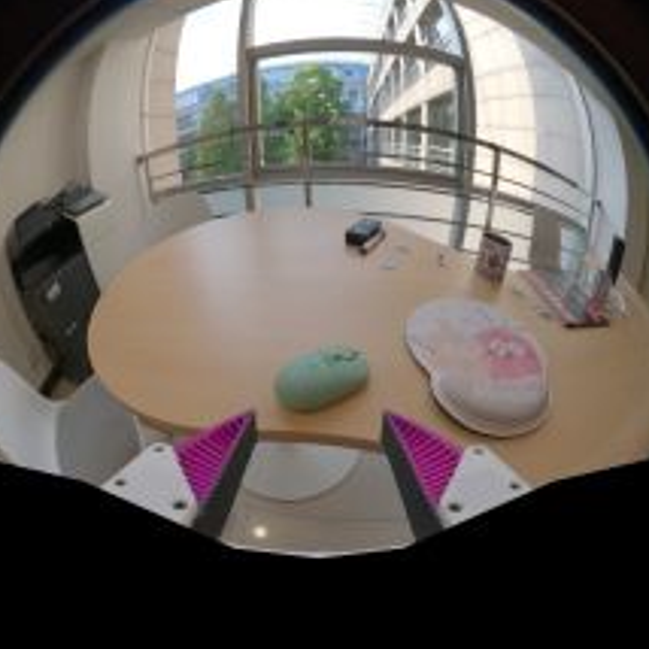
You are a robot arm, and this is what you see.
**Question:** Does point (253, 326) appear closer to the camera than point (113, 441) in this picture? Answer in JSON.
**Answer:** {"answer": true}

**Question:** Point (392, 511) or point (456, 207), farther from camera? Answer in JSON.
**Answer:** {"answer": "point (456, 207)"}

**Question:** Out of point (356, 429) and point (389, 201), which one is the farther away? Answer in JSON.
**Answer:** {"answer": "point (389, 201)"}

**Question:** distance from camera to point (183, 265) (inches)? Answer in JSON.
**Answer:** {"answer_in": 20.9}

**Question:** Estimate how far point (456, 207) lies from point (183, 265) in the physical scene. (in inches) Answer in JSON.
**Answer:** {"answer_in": 72.0}

